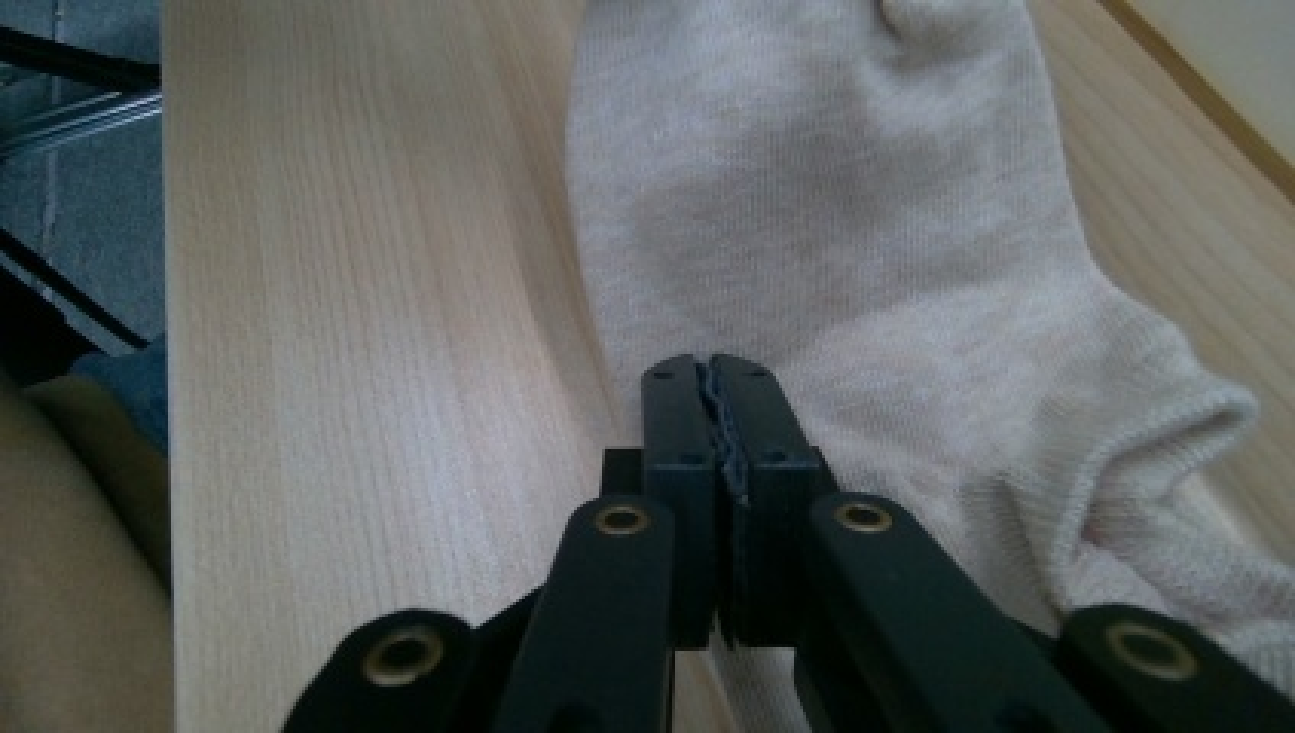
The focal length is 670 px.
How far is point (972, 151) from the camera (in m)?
0.116
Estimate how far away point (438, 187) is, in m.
0.145
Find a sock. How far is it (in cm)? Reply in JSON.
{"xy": [829, 233], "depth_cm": 12.0}
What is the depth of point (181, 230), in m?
0.149
